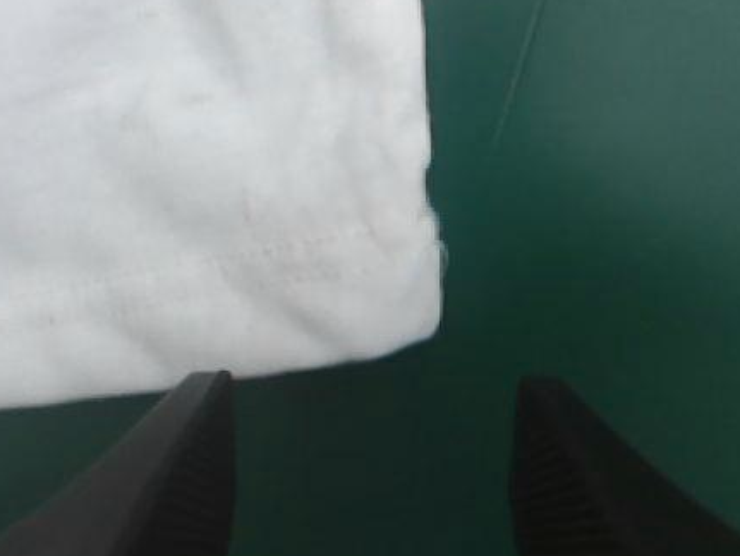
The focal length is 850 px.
* **the point at (x=74, y=381) minus the point at (x=574, y=417) depth (centimeters):** 5.9
* **estimated depth of the point at (x=11, y=388) (centimeters):** 16.5
* **the point at (x=315, y=551) observed depth (centimeters):** 17.5
* **the point at (x=577, y=247) camera depth (centimeters):** 15.3
* **the point at (x=48, y=47) z distance from camera (centimeters):** 14.6
